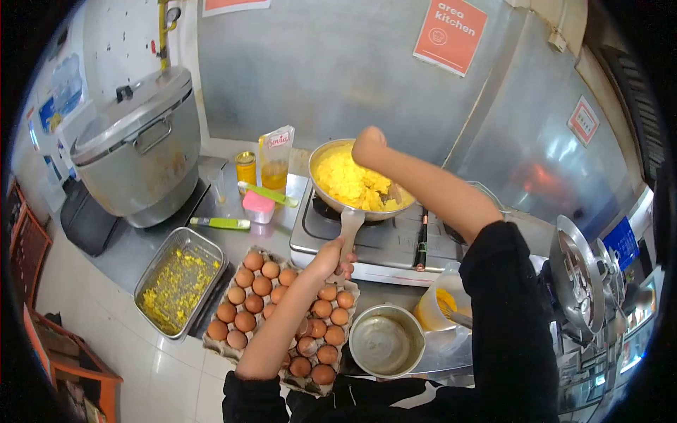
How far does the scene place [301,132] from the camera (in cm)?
87.5

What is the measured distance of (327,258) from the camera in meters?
0.346

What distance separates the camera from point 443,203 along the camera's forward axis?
23.9cm

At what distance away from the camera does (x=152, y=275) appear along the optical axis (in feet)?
1.425

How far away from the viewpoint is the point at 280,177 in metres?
0.690

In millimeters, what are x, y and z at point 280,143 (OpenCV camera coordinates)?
(-173, -221, 609)

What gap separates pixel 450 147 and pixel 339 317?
31.28 inches

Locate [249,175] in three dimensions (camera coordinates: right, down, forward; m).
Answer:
(-0.294, -0.138, 0.661)

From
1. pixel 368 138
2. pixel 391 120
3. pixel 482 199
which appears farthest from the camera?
pixel 391 120

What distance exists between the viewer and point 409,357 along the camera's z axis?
46.4 cm

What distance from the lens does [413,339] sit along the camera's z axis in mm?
489

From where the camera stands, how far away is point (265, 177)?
2.160ft

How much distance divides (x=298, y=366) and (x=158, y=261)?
48.7 cm

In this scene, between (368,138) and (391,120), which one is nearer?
(368,138)

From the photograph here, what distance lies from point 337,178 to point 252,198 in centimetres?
26.4

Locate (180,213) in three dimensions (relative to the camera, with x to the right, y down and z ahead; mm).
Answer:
(-588, -14, 649)

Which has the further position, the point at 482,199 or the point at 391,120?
the point at 391,120

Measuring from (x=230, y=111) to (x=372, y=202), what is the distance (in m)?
0.709

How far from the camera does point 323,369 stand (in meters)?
0.364

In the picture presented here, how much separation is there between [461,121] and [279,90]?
71.9 centimetres

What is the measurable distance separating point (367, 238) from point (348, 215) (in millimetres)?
138

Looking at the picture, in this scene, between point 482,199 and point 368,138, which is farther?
point 368,138

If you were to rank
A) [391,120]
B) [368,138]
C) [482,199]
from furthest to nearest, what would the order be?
[391,120] → [368,138] → [482,199]
